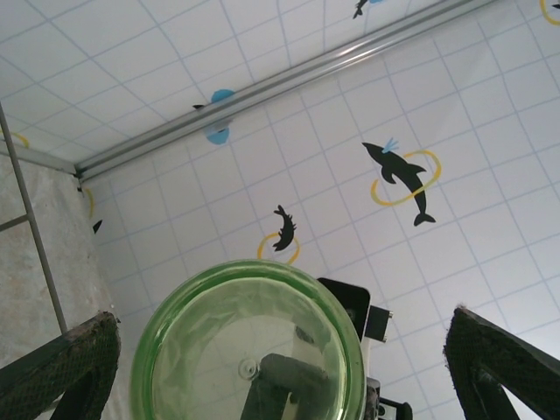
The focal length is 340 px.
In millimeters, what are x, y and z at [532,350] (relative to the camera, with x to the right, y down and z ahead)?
(51, 28, 69)

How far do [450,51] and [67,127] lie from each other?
686 mm

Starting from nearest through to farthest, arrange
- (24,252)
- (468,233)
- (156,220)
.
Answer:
(24,252), (468,233), (156,220)

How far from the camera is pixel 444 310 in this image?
59.7 centimetres

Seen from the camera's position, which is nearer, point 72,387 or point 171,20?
point 72,387

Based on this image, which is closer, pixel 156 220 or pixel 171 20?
pixel 171 20

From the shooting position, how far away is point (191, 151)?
676 mm

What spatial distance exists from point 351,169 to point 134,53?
397 mm

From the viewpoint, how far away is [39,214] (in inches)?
19.77

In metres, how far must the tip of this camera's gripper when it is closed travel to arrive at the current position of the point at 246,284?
0.016

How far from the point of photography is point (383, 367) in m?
0.600

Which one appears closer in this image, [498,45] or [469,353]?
[469,353]

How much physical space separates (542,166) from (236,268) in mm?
694

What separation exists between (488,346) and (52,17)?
474 millimetres

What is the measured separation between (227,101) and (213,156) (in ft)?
0.351

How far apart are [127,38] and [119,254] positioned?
40.7 cm

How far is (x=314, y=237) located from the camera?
24.95 inches

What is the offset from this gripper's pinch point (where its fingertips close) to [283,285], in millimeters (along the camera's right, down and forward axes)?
(0, -11, 4)

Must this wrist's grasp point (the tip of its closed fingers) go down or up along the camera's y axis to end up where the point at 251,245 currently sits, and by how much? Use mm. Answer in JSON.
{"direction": "down", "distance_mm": 30}

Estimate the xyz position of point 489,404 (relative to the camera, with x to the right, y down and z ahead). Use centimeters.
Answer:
(4.9, 4.5, 8.0)

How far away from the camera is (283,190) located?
64.8cm

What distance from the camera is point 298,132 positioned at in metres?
0.653

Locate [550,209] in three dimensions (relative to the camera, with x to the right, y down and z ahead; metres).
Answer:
(0.473, -0.004, 0.590)

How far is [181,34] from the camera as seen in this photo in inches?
18.06

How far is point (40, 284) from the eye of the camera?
45.6cm

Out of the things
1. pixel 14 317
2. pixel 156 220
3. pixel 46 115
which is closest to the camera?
pixel 14 317

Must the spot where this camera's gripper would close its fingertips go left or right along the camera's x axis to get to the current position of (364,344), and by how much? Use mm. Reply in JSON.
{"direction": "right", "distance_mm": 58}
